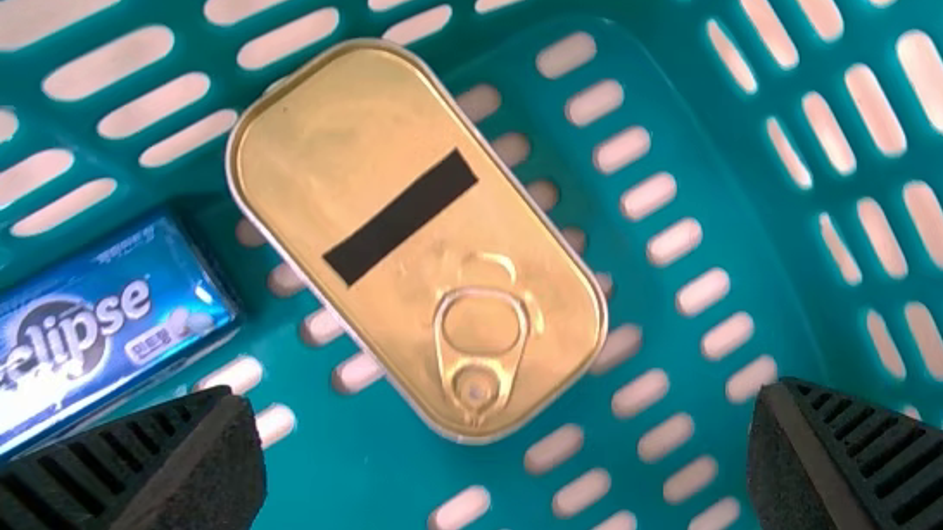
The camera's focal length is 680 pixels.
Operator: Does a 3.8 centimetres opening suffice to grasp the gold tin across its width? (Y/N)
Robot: N
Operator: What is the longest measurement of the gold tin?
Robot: I'd put the gold tin at 10.1 centimetres.
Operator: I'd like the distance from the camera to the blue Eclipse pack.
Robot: Around 17.8 centimetres.
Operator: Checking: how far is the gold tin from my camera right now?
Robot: Depth: 16.6 centimetres.
